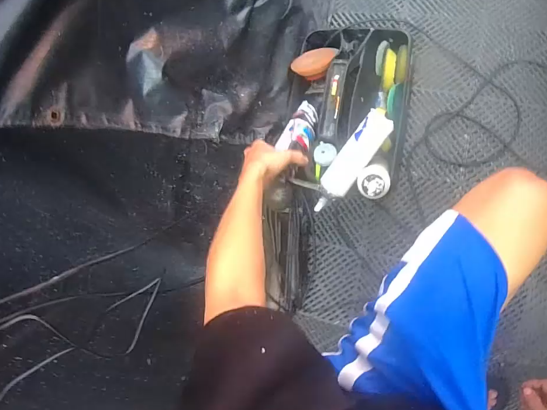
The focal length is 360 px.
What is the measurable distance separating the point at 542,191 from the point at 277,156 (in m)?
0.419

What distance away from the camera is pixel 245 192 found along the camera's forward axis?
527 millimetres

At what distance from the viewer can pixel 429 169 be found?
72.8cm

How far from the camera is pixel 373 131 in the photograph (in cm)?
64.7

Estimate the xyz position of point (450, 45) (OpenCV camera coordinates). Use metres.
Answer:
(0.384, -0.371, 0.692)

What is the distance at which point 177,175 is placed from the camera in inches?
23.81

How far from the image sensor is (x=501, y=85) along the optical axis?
24.98 inches

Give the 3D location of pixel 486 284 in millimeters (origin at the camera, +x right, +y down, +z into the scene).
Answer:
(227, 93, 338)

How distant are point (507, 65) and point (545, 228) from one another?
490 millimetres

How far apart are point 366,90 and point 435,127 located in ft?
0.566

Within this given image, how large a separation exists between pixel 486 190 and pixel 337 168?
0.324 metres

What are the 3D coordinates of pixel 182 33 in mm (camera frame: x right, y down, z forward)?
(-156, -247, 493)

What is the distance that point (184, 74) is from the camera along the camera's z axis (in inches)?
20.74

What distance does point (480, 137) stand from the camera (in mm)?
667

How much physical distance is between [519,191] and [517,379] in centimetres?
57.5

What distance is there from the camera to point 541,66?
585 mm

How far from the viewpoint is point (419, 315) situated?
37.3cm
